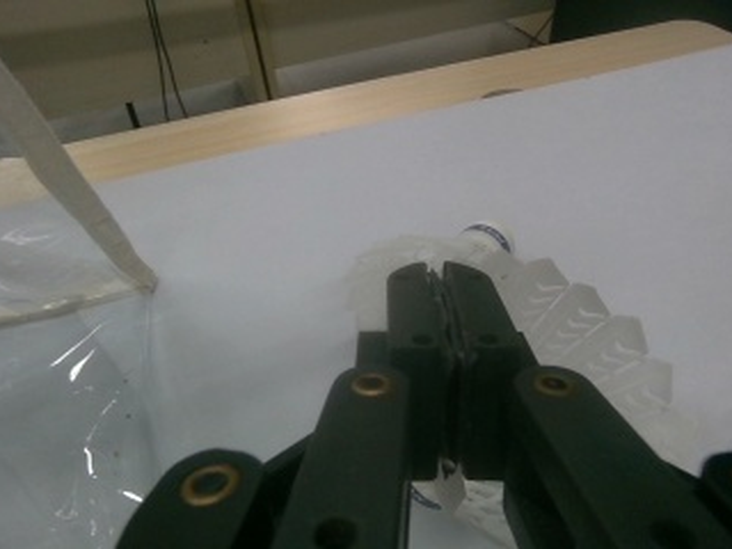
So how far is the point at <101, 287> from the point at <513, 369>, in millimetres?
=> 214 millimetres
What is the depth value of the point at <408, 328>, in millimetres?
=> 87 millimetres
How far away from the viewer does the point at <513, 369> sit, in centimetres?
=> 7.9 centimetres
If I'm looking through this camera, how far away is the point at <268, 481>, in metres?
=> 0.061 metres
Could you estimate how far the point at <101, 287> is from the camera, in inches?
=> 9.3 inches
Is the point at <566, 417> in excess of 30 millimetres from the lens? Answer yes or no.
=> Yes
